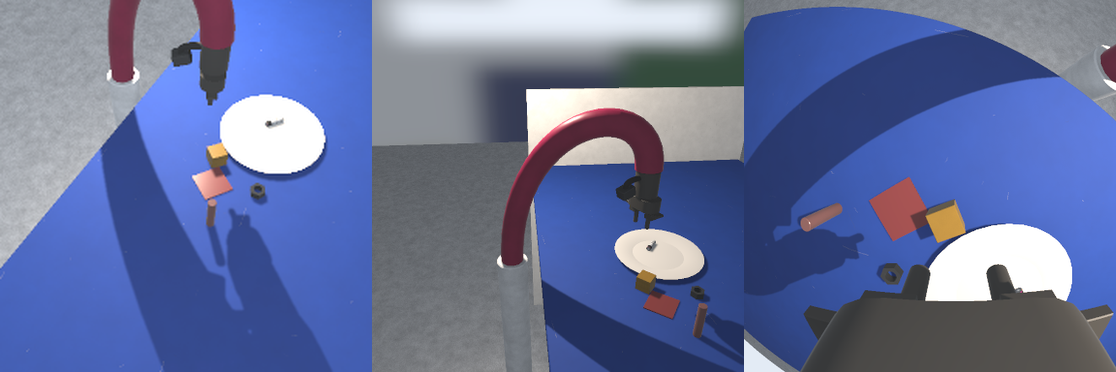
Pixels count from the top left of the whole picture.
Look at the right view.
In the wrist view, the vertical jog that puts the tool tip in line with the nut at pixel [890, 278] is 5.4 inches down.
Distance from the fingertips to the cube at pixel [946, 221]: 6.2 inches.
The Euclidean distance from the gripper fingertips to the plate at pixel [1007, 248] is 8.5 inches.
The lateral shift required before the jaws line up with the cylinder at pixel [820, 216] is 7.4 inches left.
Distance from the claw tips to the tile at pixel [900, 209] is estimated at 8.3 inches.
